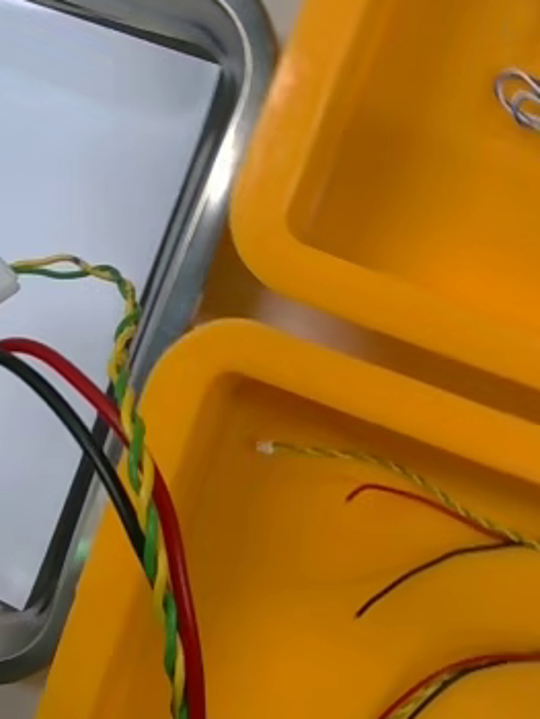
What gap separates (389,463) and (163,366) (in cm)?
10.2

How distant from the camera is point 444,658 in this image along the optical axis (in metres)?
0.291

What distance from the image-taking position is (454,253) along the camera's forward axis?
28.8cm

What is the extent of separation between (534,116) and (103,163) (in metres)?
0.148

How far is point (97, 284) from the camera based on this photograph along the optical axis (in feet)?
0.963

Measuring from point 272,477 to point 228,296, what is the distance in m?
0.067

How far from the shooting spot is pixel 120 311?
0.292 m

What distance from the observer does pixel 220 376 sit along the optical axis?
0.752 feet

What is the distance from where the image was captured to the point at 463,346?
0.740 feet

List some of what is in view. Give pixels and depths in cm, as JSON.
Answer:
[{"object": "shiny metal tray", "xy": [224, 15], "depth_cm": 26.2}]

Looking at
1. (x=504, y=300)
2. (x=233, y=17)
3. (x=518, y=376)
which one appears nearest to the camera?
(x=518, y=376)

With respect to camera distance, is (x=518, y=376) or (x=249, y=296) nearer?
(x=518, y=376)

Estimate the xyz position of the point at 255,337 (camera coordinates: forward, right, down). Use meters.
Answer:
(0.227, -0.004, -0.006)

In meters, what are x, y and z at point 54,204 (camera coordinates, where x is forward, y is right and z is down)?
(0.293, -0.078, -0.056)

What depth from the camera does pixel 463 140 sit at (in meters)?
0.287

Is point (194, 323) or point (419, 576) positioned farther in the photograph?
point (419, 576)

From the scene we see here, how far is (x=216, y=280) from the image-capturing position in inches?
11.52

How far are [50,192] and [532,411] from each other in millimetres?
181
